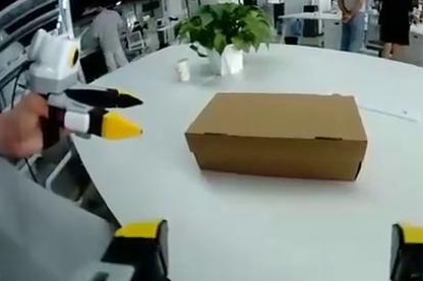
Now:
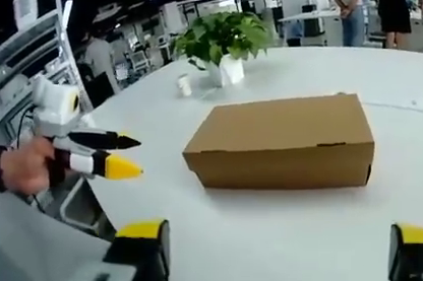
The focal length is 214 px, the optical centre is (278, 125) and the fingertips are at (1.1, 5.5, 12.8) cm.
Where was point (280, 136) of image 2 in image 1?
[280, 126]
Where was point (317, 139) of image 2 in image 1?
[315, 132]
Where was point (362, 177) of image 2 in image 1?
[352, 172]
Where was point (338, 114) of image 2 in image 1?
[335, 112]
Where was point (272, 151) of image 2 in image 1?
[271, 139]
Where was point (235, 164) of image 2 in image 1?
[235, 149]
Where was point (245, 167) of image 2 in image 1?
[245, 153]
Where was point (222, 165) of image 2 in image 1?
[222, 148]
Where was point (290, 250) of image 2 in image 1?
[283, 234]
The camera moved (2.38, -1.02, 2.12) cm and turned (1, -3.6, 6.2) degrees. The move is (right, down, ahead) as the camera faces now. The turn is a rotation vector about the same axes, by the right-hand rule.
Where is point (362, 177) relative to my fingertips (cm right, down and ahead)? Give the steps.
In image 1: (352, 172)
Lens distortion: too large to triangulate
Depth ≈ 30.6 cm
Right of the camera ≈ 12.9 cm
Down from the camera ≈ 8.0 cm
From the fingertips = (right, down, depth) - fingertips = (12.9, 8.0, 30.6) - (1.1, 5.5, 12.8) = (11.8, 2.5, 17.8) cm
Would the fingertips close on that exact spot? no
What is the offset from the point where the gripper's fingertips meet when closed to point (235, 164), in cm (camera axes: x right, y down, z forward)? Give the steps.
In image 1: (235, 149)
Lens distortion: small
Without the rotation = (235, 149) rotated by (-1, 3.6, -6.2) degrees = (252, 156)
Parallax in x = 252 - 235 = 17 px
Pixels from centre = 252 - 278 = -26 px
Depth = (focal length * move right - pixels from centre * move ahead) / parallax = (214 * 2.38 - (-26) * 2.12) / 17 = (509.32 - (-55.12)) / 17 = 564.44 / 17 = 33.2 cm
Right of the camera ≈ -6.8 cm
Down from the camera ≈ 6.3 cm
From the fingertips = (right, down, depth) - fingertips = (-6.8, 6.3, 33.2) - (1.1, 5.5, 12.8) = (-7.9, 0.8, 20.4) cm
Would the fingertips close on that exact spot? no
